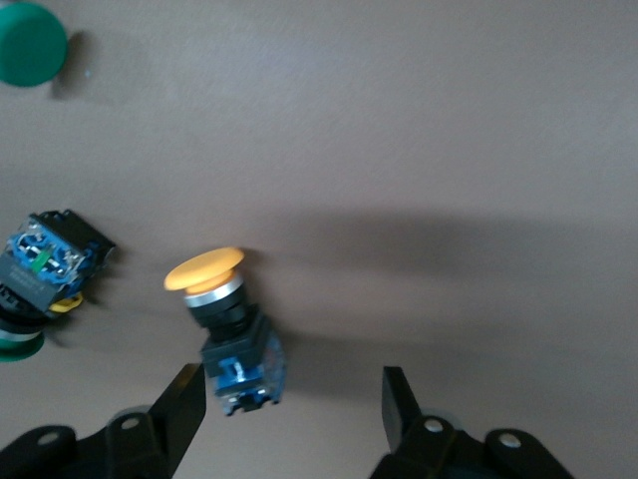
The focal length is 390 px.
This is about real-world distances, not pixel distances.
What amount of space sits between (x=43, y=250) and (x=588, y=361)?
289mm

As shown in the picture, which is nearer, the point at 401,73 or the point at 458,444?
the point at 458,444

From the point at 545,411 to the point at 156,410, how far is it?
0.695ft

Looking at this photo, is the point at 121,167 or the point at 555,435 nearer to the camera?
the point at 121,167

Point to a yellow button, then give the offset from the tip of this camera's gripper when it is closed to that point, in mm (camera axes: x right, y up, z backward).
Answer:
(224,323), offset (-35, 20, -19)

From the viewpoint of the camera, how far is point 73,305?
0.207 meters

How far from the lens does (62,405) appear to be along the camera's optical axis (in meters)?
0.234

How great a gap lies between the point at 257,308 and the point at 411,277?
0.085m

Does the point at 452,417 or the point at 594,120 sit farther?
the point at 452,417

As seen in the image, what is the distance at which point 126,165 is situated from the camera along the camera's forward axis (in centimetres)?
20.2

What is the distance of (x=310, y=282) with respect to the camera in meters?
0.211

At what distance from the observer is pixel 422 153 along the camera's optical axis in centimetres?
19.3

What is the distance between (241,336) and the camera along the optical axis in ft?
0.613

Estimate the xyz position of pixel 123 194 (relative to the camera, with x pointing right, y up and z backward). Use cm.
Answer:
(-10.6, 2.5, -20.5)

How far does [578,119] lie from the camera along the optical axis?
0.613ft

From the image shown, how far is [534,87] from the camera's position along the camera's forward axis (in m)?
0.185

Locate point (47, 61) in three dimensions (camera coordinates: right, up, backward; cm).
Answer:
(-13.0, 8.5, -18.0)

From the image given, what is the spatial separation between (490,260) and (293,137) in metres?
0.122
